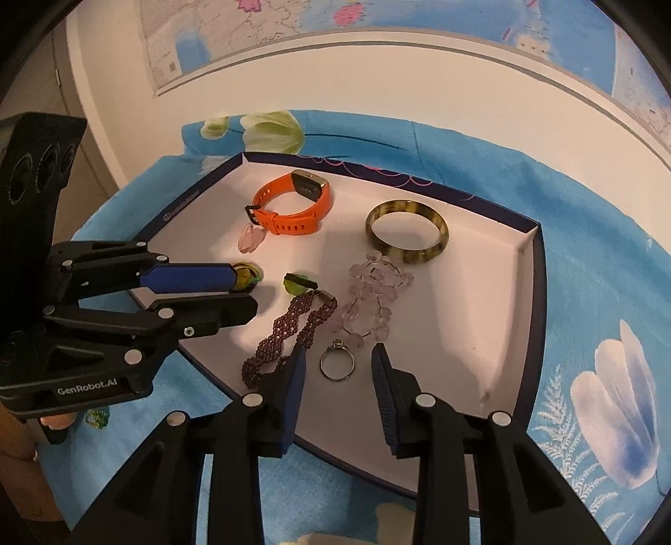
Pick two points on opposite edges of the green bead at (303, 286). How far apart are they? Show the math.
Real span ≈ 2.2 cm
Endpoints: (282, 281), (315, 289)
Apparent span = √((315 - 282)² + (289 - 281)²) = 34 px
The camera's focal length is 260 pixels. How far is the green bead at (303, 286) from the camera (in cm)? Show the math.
Depth = focal length × real span / apparent span = 260 × 2.2 / 34 = 16.8 cm
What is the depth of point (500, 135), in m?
0.187
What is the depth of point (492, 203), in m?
0.157
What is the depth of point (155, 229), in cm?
19.1
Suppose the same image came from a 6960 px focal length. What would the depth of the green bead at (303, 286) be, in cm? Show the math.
Depth = focal length × real span / apparent span = 6960 × 2.2 / 34 = 450.4 cm
